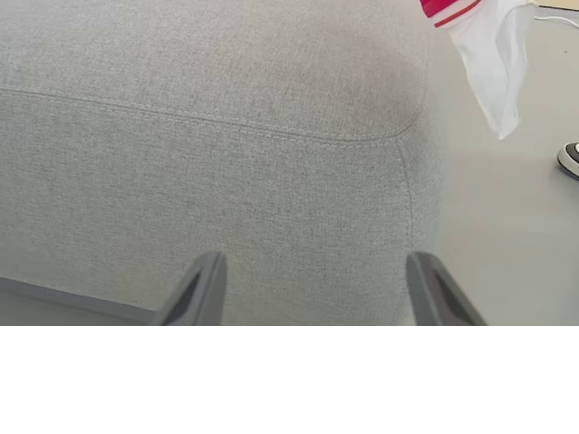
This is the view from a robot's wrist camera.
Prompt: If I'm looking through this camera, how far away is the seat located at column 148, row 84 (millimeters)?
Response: 372 millimeters

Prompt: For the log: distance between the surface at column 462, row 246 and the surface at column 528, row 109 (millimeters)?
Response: 529 millimeters

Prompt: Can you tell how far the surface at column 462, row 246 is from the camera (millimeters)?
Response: 711 millimeters

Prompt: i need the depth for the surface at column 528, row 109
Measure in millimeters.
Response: 1067 millimeters

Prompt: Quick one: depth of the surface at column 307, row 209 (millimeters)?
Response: 349 millimeters

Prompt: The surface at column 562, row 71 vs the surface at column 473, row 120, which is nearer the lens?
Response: the surface at column 473, row 120

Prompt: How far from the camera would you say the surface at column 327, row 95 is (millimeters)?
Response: 358 millimeters

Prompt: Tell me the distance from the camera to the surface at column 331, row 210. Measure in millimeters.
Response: 347 millimeters

